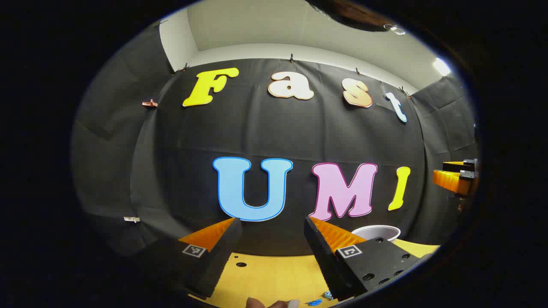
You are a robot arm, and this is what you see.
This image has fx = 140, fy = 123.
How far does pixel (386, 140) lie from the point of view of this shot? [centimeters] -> Approximately 55.3 cm.
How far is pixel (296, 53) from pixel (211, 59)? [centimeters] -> Approximately 55.4 cm.
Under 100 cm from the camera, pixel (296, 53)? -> Yes.
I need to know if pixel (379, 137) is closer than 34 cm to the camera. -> No.
